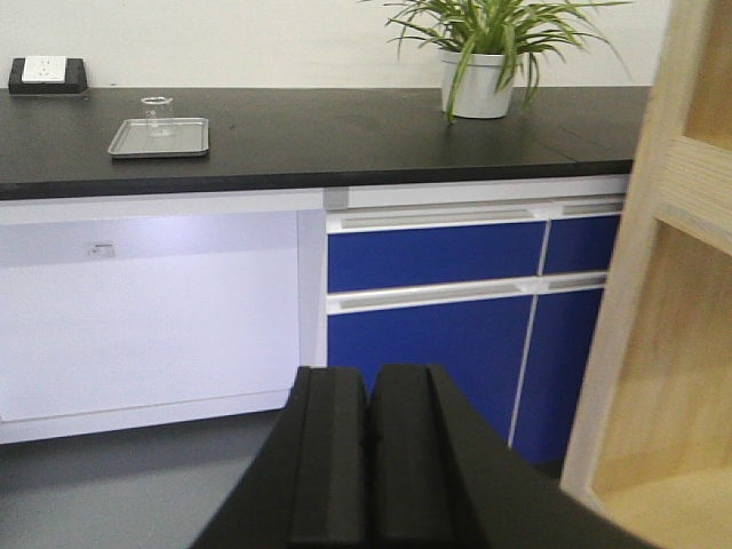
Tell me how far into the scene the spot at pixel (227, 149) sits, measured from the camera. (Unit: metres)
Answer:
0.937
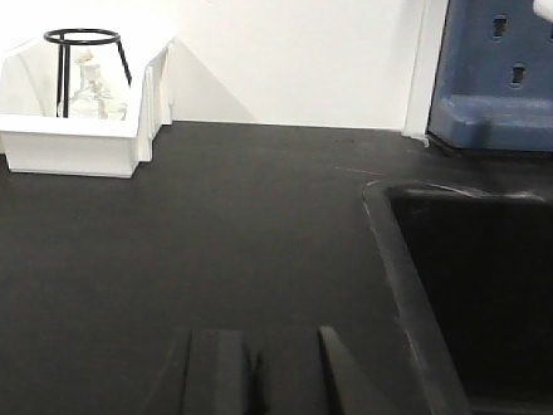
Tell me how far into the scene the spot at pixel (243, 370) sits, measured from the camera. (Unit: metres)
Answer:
0.099
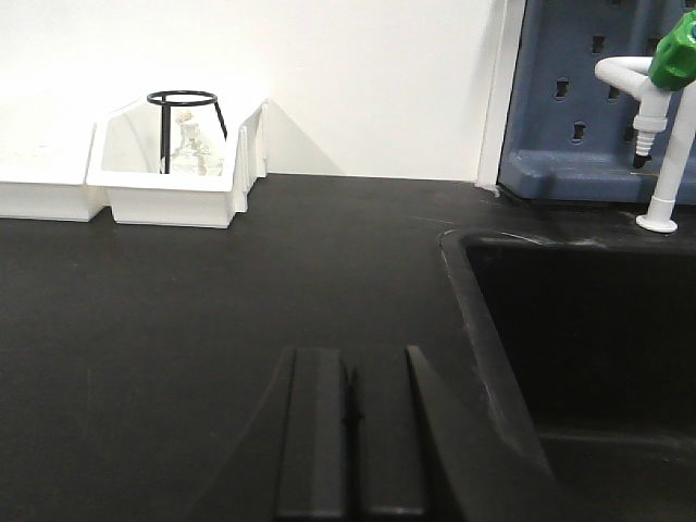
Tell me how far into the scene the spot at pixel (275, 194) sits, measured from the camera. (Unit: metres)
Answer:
0.721
